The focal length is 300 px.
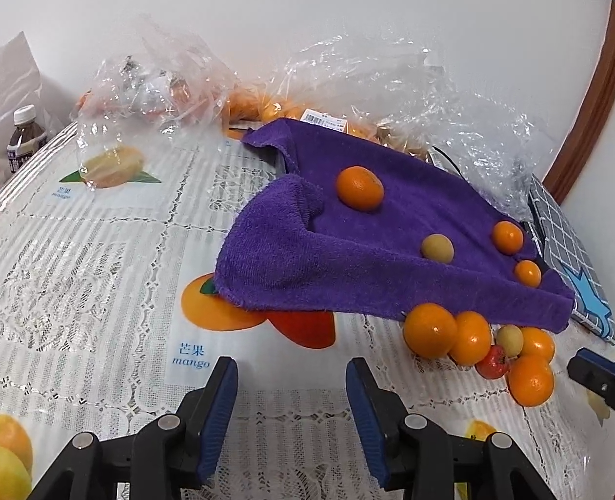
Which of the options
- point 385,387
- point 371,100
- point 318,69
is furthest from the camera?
point 371,100

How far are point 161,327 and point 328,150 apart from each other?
25.4cm

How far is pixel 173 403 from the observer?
0.10 metres

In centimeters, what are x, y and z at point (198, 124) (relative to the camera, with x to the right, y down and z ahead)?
(-11.1, -13.5, 28.1)

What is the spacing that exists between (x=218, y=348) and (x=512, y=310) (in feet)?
0.76

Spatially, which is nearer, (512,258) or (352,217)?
(352,217)

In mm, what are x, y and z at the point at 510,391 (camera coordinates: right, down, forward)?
(150, 96, 163)

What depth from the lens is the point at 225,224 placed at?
7.76 inches

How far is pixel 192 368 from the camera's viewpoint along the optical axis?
4.54 inches

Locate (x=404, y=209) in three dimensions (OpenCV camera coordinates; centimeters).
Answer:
(9.8, -4.3, 29.2)

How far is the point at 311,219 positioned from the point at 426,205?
0.17 m

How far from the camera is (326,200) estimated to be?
25.2 centimetres

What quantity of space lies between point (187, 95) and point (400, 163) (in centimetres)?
25.0

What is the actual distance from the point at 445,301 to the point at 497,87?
0.54m

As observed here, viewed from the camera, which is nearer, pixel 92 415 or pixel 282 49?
pixel 92 415

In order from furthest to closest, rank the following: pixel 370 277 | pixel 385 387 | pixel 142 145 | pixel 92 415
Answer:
pixel 142 145 > pixel 370 277 > pixel 385 387 > pixel 92 415

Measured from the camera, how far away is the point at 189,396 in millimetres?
83

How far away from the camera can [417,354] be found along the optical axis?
0.528ft

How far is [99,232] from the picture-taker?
0.15 m

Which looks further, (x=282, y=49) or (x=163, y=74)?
(x=282, y=49)

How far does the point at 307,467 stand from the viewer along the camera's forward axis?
0.10m

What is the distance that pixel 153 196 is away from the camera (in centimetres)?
19.6

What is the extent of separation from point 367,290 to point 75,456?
15.7cm
